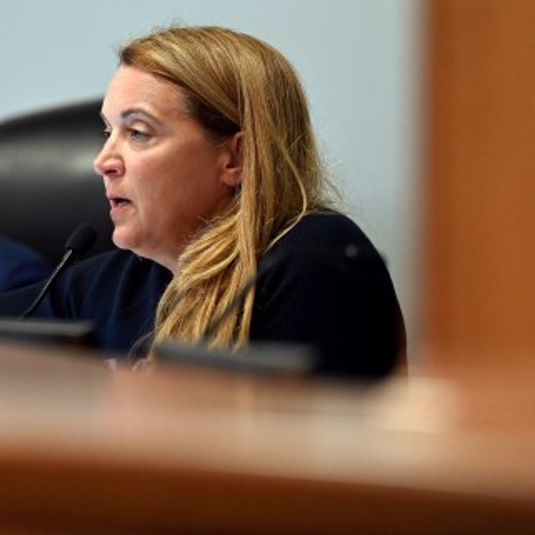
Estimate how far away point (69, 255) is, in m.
4.646
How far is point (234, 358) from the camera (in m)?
2.553
